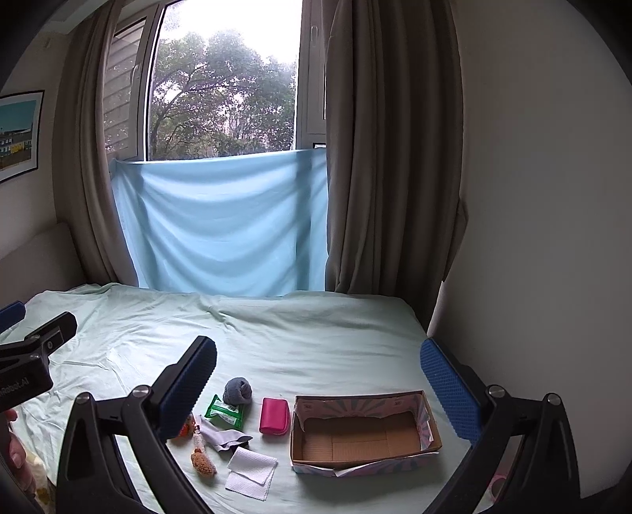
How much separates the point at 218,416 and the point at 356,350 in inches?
18.46

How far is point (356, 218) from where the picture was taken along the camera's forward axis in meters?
0.920

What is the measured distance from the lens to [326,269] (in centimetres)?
103.5

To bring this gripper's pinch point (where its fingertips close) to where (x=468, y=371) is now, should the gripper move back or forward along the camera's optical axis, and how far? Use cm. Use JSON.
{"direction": "back", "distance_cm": 4.8}

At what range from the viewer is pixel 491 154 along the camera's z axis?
60.9 cm

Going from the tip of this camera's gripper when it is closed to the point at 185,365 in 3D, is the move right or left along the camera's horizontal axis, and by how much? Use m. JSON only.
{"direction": "left", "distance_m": 0.056}

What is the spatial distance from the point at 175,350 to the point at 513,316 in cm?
110.9

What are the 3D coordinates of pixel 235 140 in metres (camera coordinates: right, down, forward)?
(-0.389, -0.610, 1.000)

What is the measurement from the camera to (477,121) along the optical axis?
25.15 inches

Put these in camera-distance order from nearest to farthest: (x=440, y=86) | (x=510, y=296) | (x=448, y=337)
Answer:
1. (x=510, y=296)
2. (x=440, y=86)
3. (x=448, y=337)

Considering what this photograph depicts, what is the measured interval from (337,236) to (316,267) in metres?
0.271

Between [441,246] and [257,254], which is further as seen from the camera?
[257,254]

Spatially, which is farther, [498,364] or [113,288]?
[113,288]

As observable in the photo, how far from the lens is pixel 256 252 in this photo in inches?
45.98

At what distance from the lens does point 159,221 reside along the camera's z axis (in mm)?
1078

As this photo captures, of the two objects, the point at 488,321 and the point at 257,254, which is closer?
the point at 488,321

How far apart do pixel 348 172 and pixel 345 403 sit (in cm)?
76.2

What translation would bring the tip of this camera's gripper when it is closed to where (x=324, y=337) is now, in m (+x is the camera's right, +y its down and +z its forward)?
(0.023, 0.200, 0.676)

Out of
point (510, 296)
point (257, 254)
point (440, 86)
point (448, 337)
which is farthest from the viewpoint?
point (257, 254)

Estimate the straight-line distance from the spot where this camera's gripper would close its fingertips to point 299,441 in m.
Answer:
0.451

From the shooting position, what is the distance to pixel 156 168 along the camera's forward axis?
0.962 meters

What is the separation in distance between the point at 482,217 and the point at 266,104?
1.047 meters

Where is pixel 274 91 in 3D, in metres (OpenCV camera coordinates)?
(-0.201, -0.839, 0.920)

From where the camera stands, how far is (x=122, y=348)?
65.7 centimetres

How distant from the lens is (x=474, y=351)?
0.736m

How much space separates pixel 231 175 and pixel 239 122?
274 millimetres

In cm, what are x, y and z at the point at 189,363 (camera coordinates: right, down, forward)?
(-5.3, 4.0, 8.6)
